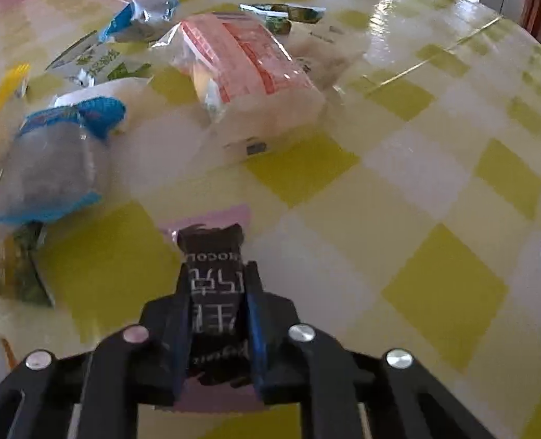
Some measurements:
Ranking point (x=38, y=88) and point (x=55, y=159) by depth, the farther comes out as point (x=38, y=88).
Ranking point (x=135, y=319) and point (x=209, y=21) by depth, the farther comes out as point (x=209, y=21).
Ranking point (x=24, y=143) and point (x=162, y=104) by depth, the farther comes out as point (x=162, y=104).
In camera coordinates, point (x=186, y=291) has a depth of 0.099 m.
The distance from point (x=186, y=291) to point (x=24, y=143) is 0.124 m.
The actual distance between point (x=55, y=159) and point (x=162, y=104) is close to 0.092 m.
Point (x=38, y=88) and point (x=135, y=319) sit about 0.248 m from each other.
